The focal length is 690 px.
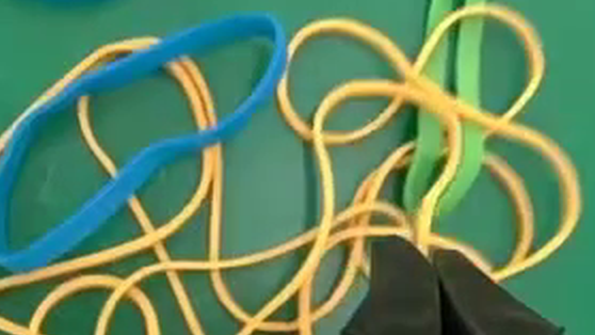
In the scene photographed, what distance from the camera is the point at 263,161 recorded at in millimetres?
163

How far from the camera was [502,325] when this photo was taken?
0.251ft

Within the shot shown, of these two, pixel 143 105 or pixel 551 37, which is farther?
pixel 551 37

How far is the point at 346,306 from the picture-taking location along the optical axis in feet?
0.517

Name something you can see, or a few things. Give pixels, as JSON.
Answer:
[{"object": "thin yellow rubber band", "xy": [352, 233]}]

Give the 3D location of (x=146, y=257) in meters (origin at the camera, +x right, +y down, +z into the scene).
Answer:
(-0.032, 0.019, 0.152)

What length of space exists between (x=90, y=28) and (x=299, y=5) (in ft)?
0.164

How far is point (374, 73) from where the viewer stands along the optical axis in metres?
0.174

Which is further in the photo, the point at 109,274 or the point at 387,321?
the point at 109,274

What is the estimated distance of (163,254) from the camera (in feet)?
0.494

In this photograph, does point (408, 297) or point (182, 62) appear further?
point (182, 62)

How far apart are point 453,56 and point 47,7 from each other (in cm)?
9.8

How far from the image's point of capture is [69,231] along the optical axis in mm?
143

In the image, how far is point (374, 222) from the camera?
0.536 ft

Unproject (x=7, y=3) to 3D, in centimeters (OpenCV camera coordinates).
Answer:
(-6.4, -3.7, 16.0)

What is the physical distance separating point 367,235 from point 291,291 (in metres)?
0.022

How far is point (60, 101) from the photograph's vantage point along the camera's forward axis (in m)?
0.152

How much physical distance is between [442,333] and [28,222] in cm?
9.9
